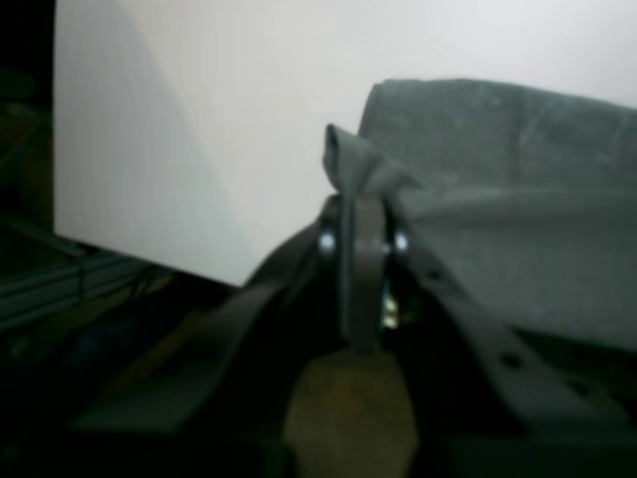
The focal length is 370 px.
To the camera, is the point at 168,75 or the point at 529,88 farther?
the point at 168,75

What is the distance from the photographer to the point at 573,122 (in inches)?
5.95

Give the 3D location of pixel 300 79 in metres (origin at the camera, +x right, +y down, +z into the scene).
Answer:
(-0.009, -0.086, 0.202)

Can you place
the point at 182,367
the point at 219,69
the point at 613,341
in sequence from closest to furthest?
the point at 182,367
the point at 613,341
the point at 219,69

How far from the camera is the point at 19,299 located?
1.709 feet

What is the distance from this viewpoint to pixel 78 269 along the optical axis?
58.9 centimetres

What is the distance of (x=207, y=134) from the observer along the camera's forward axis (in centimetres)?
23.0

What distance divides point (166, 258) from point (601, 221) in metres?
0.250

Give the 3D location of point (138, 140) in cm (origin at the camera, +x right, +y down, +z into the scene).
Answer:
(-11.4, -6.3, 25.0)

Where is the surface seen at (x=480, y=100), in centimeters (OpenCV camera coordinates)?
(7.5, -6.4, 16.5)

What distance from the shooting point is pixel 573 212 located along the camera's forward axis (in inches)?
6.21

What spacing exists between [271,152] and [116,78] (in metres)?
0.118

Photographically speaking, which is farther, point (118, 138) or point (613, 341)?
point (118, 138)

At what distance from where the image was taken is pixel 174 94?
23.4 centimetres

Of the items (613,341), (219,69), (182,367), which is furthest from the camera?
(219,69)

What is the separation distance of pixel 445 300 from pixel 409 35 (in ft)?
0.496

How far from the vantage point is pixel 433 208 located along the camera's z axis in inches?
6.78

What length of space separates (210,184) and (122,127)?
0.074 m

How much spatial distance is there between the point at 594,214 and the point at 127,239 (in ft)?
0.909

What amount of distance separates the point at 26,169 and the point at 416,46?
5.174ft

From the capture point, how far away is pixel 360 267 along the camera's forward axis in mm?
98

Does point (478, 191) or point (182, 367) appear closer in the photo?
point (182, 367)

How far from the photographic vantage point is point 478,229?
0.167 meters
